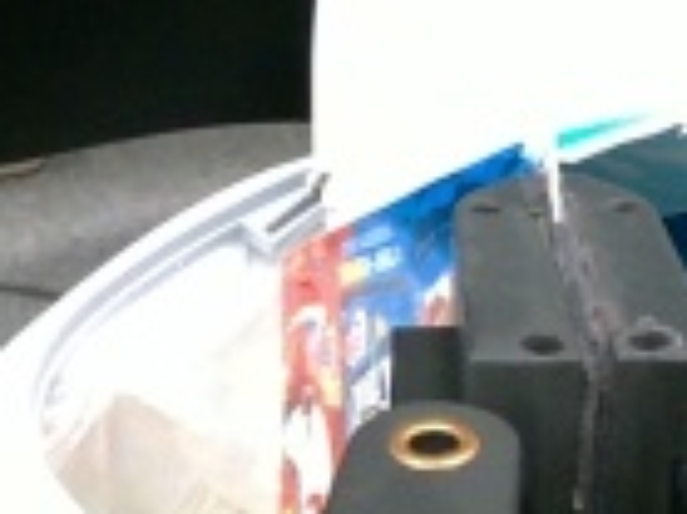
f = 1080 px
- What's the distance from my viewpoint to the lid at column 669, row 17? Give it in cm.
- 23.5 cm
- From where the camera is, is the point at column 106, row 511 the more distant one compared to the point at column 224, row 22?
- nope
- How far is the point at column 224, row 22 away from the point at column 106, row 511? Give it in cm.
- 139.0 cm
